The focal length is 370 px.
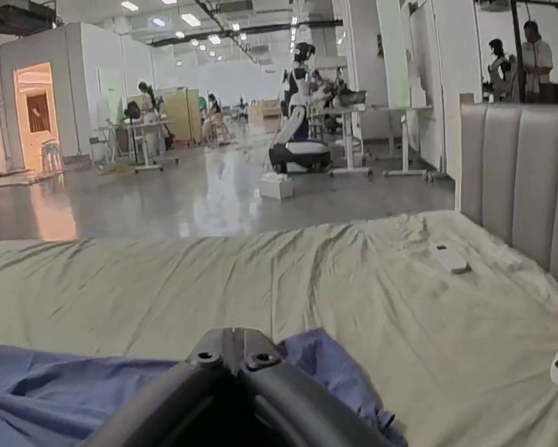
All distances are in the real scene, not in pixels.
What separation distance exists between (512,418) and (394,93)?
4095 millimetres

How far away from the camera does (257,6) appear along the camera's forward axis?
276.73 inches

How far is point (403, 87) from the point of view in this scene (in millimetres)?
3688

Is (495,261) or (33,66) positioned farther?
(33,66)

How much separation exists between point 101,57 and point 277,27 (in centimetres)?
362.2

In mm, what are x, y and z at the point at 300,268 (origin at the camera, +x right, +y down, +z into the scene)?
(51, 108, 892)

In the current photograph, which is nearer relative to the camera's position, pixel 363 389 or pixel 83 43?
pixel 363 389

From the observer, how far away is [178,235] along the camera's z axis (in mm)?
2645

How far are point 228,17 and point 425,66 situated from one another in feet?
16.655

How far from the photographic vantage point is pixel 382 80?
5.402 meters

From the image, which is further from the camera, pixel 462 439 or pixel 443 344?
pixel 443 344

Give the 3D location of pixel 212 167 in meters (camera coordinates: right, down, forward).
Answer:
(-0.936, -0.781, 5.175)

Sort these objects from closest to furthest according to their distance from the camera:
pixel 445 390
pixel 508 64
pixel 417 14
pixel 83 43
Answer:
pixel 445 390
pixel 417 14
pixel 508 64
pixel 83 43

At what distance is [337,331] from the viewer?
64.1cm

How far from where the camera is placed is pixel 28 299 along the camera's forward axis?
0.753m

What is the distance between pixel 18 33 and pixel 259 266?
7925 millimetres

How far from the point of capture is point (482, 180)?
3.121 feet

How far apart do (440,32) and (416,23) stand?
831 millimetres

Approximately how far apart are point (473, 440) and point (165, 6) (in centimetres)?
832.5

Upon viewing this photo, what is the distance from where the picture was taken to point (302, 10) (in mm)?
6631

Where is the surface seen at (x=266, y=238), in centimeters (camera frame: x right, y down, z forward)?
(-3.6, 4.6, 109.5)

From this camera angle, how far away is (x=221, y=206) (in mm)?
3322

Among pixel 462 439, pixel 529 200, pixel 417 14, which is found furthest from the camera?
pixel 417 14
